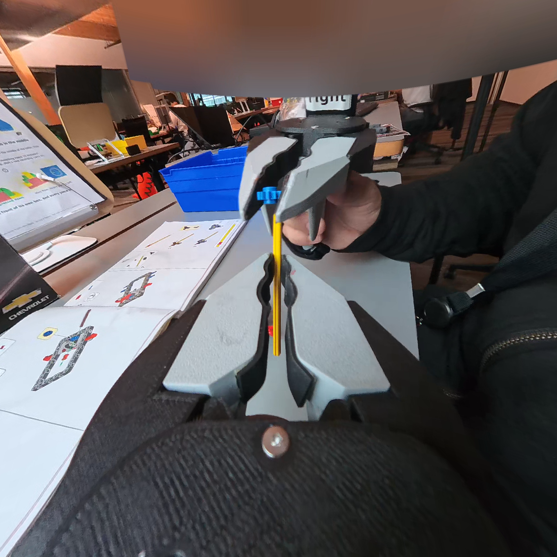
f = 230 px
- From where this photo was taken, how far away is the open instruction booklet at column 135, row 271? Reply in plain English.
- The scene depth at the open instruction booklet at column 135, row 271 is 36.9 cm.
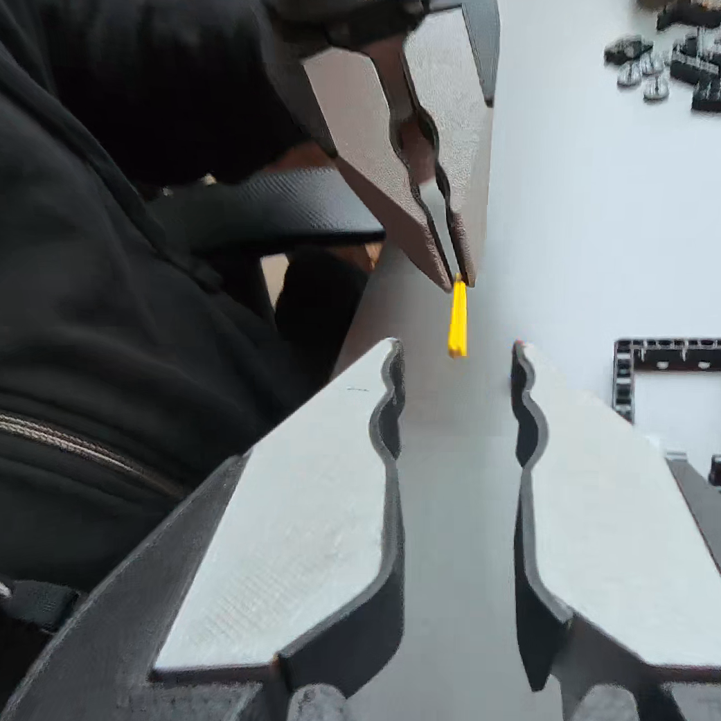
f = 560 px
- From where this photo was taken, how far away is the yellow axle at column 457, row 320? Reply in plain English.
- The scene depth at the yellow axle at column 457, row 320 is 19.0 cm.
